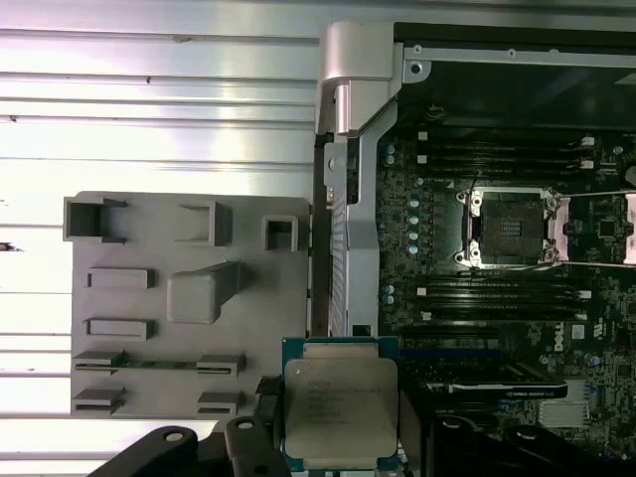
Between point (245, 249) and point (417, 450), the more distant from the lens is point (245, 249).
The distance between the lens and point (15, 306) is 364mm.
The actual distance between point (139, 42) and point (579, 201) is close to 435mm.
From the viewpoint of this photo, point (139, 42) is 361mm away.
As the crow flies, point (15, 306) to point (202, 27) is 314mm.
